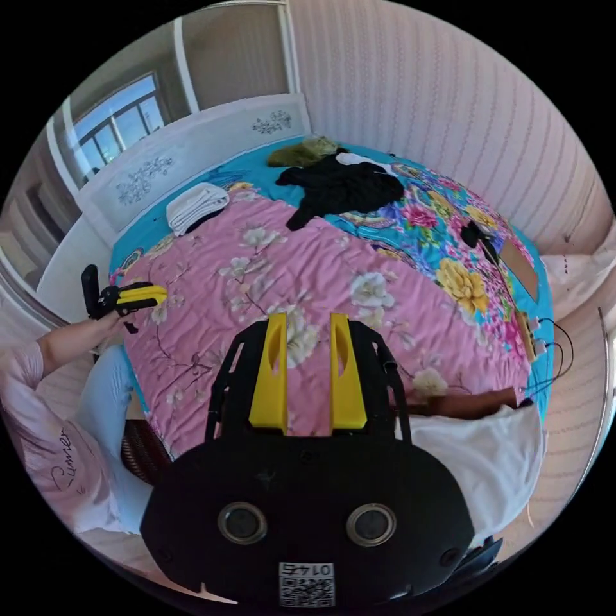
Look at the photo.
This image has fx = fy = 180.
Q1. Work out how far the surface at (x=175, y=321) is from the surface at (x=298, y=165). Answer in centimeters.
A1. My estimate is 98.6 cm.

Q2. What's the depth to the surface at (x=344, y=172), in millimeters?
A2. I'd say 693 mm.

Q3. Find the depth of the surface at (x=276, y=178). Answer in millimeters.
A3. That's 753 mm.

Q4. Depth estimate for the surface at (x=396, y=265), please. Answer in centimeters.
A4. 47.3 cm.

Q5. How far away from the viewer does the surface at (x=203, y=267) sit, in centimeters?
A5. Depth: 50.9 cm.

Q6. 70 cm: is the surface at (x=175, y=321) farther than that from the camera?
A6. No

